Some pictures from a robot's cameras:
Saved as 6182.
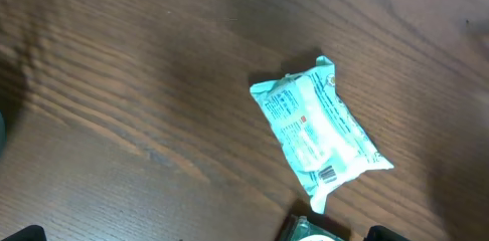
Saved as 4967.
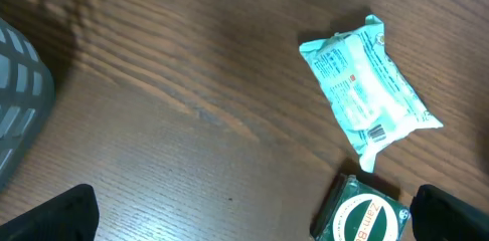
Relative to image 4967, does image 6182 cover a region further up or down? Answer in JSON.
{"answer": "up"}
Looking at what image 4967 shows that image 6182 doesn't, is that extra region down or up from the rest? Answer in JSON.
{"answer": "down"}
